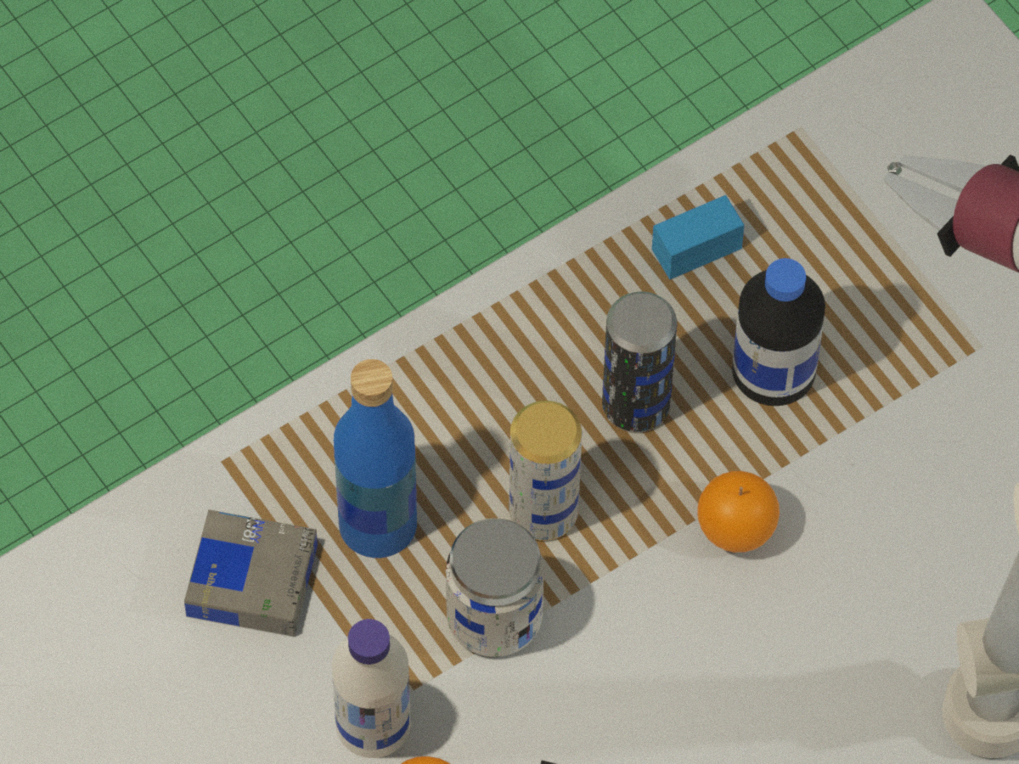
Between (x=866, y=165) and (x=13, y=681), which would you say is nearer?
(x=13, y=681)

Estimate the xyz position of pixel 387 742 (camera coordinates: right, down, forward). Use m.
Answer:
(-0.090, 0.266, 3.131)

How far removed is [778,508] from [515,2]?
1162 mm

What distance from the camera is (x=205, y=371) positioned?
4.046 metres

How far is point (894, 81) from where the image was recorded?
344.2 cm

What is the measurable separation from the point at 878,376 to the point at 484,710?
419mm

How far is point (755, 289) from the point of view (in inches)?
126.44

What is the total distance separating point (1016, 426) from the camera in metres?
3.290

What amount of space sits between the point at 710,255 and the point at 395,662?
1.589 ft

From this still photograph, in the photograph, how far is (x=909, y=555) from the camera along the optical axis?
323.5 cm

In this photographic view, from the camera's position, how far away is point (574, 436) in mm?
3130

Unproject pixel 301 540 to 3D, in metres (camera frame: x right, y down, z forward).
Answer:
(-0.158, 0.120, 3.206)

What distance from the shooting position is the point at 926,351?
332.1 centimetres

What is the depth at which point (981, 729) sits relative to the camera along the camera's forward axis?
3.127m

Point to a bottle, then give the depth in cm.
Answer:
(375, 467), 310.5 cm

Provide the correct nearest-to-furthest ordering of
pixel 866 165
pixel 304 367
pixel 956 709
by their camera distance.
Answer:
pixel 956 709, pixel 866 165, pixel 304 367

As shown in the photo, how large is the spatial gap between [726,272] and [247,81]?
3.208ft

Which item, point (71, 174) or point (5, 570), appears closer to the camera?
point (5, 570)
